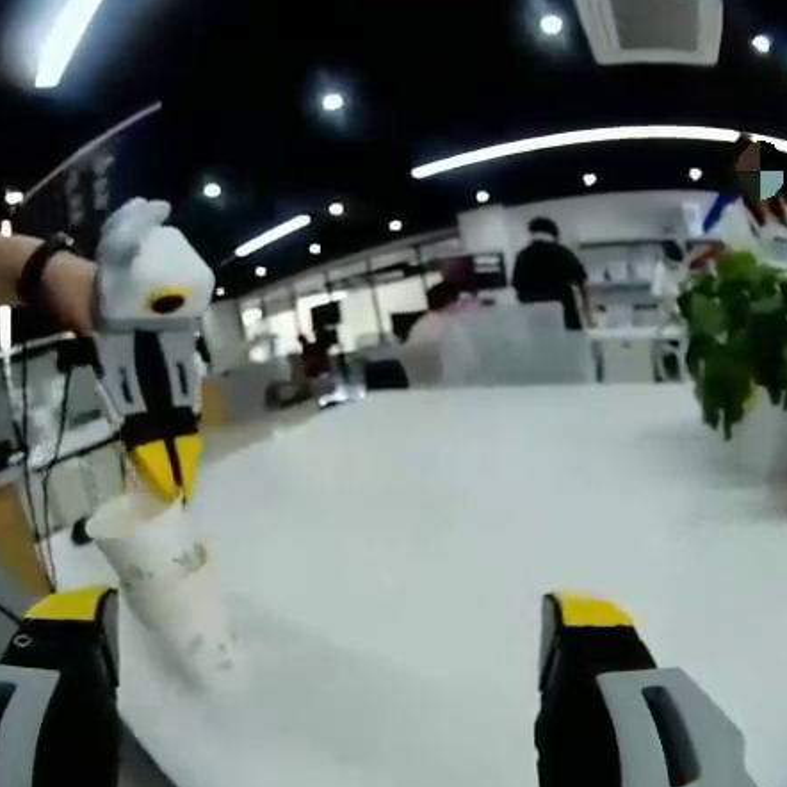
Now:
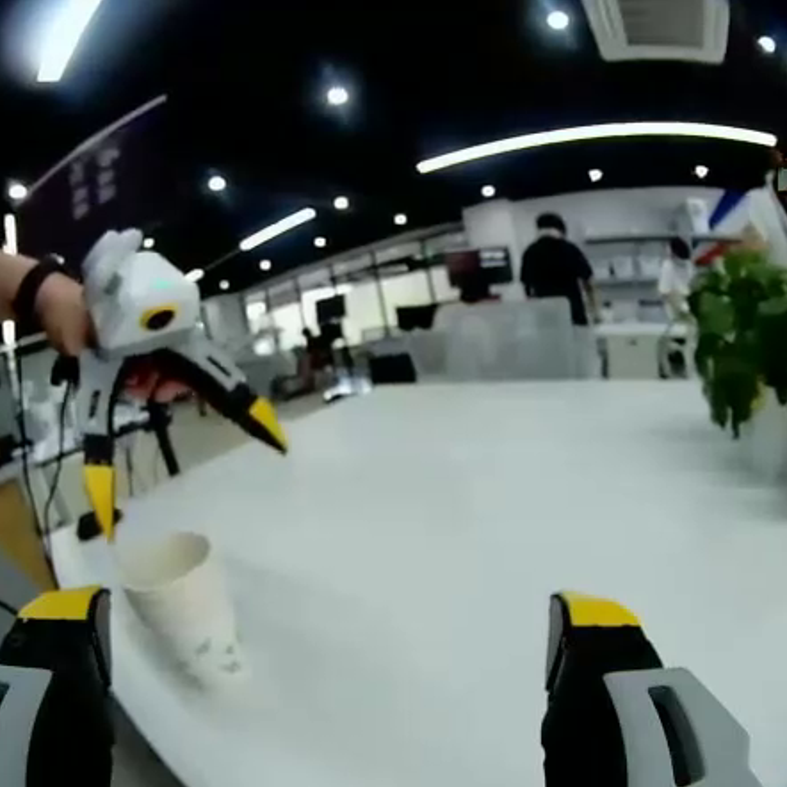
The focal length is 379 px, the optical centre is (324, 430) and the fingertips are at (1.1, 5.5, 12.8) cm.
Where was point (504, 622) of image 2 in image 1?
[495, 623]
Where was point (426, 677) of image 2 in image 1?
[417, 677]
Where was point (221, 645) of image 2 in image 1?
[214, 642]
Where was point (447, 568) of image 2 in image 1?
[438, 571]
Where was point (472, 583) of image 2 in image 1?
[463, 585]
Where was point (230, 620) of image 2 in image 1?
[224, 618]
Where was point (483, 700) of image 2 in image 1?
[474, 700]
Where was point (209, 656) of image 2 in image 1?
[202, 653]
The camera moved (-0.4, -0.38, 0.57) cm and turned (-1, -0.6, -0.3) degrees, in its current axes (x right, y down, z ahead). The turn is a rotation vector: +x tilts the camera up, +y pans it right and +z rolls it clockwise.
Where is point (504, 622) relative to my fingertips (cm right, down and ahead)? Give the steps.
In image 1: (495, 623)
Lens distortion: too large to triangulate
Depth by eye ~ 24.4 cm
Right of the camera ~ 14.0 cm
Down from the camera ~ 15.0 cm
From the fingertips = (right, down, depth) - fingertips = (14.0, 15.0, 24.4) - (1.1, 5.5, 12.8) = (12.9, 9.5, 11.6) cm
Between the fingers? no
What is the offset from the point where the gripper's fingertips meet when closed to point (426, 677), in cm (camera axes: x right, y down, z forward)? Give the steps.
In image 1: (417, 677)
Lens distortion: too large to triangulate
Depth by eye ~ 21.5 cm
Right of the camera ~ 7.0 cm
Down from the camera ~ 17.2 cm
From the fingertips = (right, down, depth) - fingertips = (7.0, 17.2, 21.5) - (1.1, 5.5, 12.8) = (5.9, 11.7, 8.7) cm
Between the fingers? no
